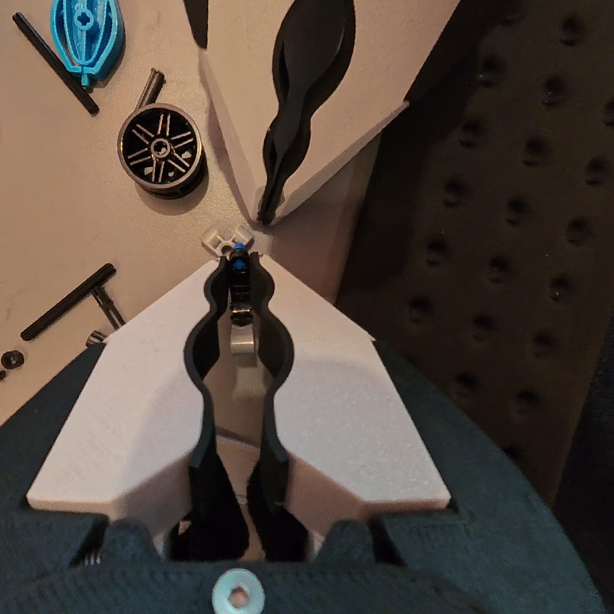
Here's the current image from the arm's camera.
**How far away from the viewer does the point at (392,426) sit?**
7.8 cm.

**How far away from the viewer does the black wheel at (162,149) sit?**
15.2 cm.

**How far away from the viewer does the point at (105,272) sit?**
15.9 cm.

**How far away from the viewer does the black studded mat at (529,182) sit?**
16.5 cm.

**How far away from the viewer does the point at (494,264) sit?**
16.5 cm.

